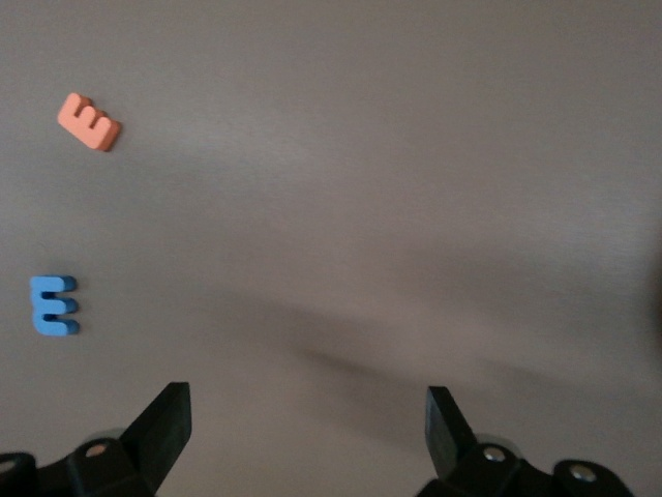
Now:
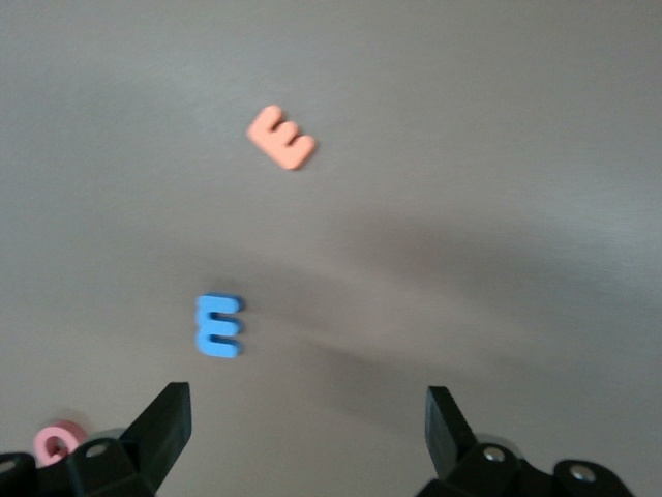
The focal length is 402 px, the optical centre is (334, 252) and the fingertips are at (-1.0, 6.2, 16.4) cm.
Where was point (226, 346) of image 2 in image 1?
[61, 325]
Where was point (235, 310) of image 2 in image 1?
[66, 288]
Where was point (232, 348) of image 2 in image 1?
[66, 326]
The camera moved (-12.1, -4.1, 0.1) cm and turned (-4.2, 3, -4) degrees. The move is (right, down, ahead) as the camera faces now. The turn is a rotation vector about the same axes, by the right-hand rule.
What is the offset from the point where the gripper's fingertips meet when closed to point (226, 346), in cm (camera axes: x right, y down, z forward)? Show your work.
In image 1: (61, 325)
Lens distortion: small
Without the rotation = (61, 325) rotated by (4.2, -3, 4) degrees = (28, 277)
Disparity in x = 28 - 226 = -198 px
Pixels from centre = 28 - 334 = -306 px
Depth = (focal length × move right - pixels from centre × move ahead) / disparity = (402 × (-12.1) - (-306) × 0.1) / (-198) = (-4864.2 - (-30.6)) / (-198) = -4833.6 / (-198) = 24.4 cm
Right of the camera = (x - centre x) × depth / focal length = (226 - 334) × 24.4 / 402 = -6.6 cm
Down from the camera = (y - centre y) × depth / focal length = (346 - 252) × 24.4 / 402 = 5.7 cm
From the fingertips = (right, down, depth) - fingertips = (-6.6, 5.7, 24.4) - (-1.0, 6.2, 16.4) = (-5.6, -0.5, 8.0) cm
Would the fingertips close on that exact spot? no
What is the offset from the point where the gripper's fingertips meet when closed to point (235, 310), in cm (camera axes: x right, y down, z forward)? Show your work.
In image 1: (66, 288)
Lens distortion: small
Without the rotation = (66, 288) rotated by (4.2, -3, 4) degrees = (34, 239)
Disparity in x = 34 - 235 = -201 px
Pixels from centre = 34 - 334 = -300 px
Depth = (focal length × move right - pixels from centre × move ahead) / disparity = (402 × (-12.1) - (-300) × 0.1) / (-201) = (-4864.2 - (-30)) / (-201) = -4834.2 / (-201) = 24.1 cm
Right of the camera = (x - centre x) × depth / focal length = (235 - 334) × 24.1 / 402 = -5.9 cm
Down from the camera = (y - centre y) × depth / focal length = (310 - 252) × 24.1 / 402 = 3.5 cm
From the fingertips = (right, down, depth) - fingertips = (-5.9, 3.5, 24.1) - (-1.0, 6.2, 16.4) = (-4.9, -2.7, 7.7) cm
Would the fingertips close on that exact spot? no
